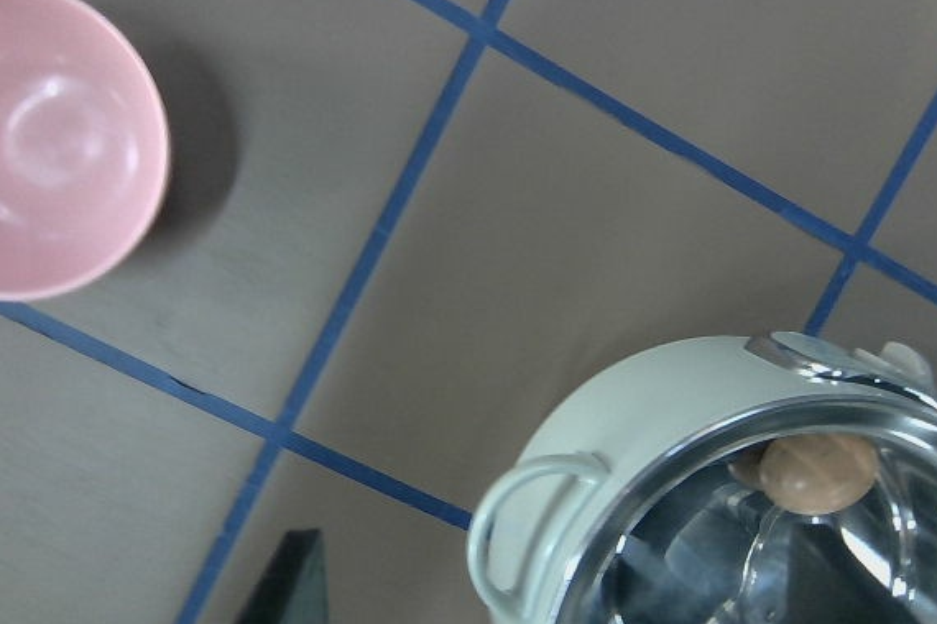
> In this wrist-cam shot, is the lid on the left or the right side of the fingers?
right
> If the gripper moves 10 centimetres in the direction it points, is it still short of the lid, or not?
yep
